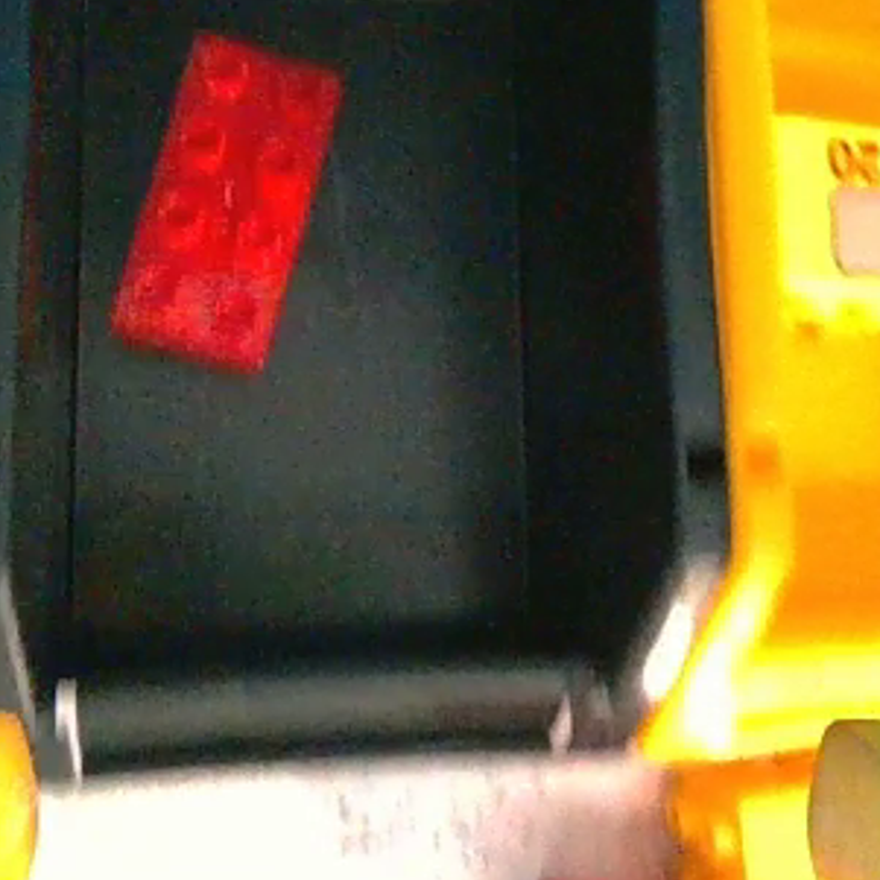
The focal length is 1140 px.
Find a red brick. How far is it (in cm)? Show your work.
Pixel: (229, 206)
Endpoints: (183, 353), (273, 54)
Size in the image = √((273 - 183)² + (353 - 54)²) = 312 px
True size ≈ 6.4 cm
Distance from the camera = focal length × true size / size in the image = 1140 × 6.4 / 312 = 23.4 cm
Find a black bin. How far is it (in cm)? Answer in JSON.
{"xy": [13, 249], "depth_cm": 16.6}
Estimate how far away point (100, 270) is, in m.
0.242
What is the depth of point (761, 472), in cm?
18.4
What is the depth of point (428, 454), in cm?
25.1
